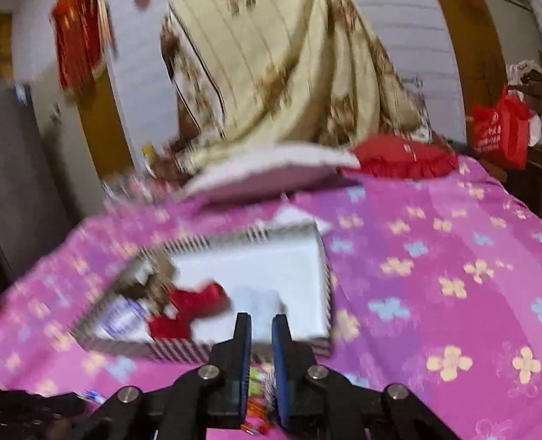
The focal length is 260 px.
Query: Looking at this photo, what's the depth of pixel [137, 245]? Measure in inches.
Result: Roughly 22.5in.
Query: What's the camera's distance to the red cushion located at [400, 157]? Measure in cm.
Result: Roughly 59.7cm from the viewpoint.
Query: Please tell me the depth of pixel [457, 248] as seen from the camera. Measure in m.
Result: Looks like 0.309m.
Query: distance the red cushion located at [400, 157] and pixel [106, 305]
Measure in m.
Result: It's about 0.708m.
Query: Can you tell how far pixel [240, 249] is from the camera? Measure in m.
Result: 0.418m.
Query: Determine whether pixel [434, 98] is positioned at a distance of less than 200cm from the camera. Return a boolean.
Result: True
